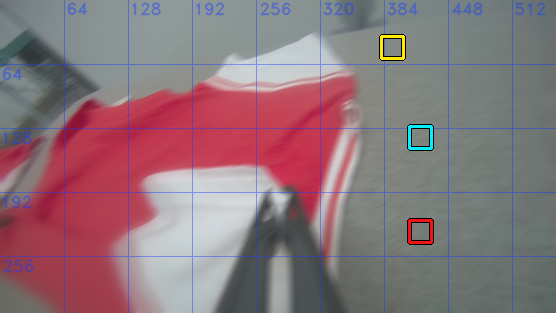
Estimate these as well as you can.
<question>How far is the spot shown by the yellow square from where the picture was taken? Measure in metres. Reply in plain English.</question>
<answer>I'd say 0.192m.</answer>
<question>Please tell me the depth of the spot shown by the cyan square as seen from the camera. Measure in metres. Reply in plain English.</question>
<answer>Looks like 0.134m.</answer>
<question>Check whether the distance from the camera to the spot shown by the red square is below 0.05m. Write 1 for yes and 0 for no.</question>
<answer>0</answer>
